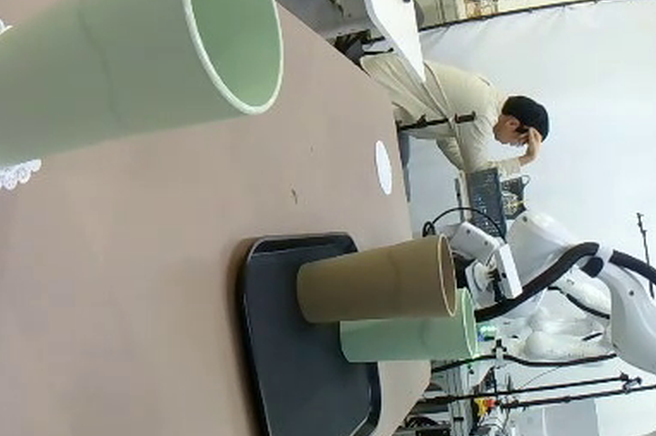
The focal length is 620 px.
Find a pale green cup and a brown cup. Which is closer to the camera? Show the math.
Pale green cup: pixel (167, 43), depth: about 19.8 cm
Brown cup: pixel (407, 278), depth: about 60.2 cm
Compare the depths: 19.8 < 60.2
Closer: pale green cup
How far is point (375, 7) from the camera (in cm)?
125.0
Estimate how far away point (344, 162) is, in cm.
88.1
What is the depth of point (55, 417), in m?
0.29
